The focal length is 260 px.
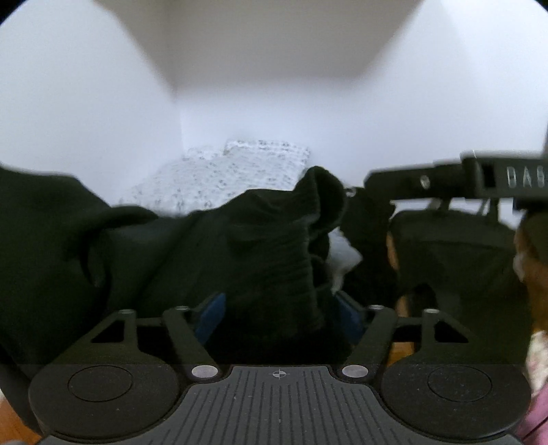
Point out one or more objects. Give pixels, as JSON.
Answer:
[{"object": "black garment", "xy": [267, 246]}]

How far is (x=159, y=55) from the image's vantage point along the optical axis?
0.37m

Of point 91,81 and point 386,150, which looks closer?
point 91,81

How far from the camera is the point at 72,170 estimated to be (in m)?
0.29

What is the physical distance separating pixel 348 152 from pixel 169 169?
37.2 centimetres

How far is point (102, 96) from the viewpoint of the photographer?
31.9cm

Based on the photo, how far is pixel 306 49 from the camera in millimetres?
362

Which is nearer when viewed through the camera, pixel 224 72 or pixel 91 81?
pixel 91 81

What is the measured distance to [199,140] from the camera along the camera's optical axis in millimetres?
471

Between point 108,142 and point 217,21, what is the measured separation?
0.30 metres

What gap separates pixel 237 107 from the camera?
431mm

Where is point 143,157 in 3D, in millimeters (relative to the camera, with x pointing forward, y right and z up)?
(475, -290, 164)

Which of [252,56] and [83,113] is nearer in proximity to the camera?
[83,113]

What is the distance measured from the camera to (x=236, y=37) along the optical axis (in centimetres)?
35.7

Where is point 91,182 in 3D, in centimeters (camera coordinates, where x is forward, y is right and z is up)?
(33.7, -31.3, 8.6)

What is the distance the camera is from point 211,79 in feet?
1.32

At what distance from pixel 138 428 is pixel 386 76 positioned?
0.52 meters

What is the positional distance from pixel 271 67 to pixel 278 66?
0.041 feet
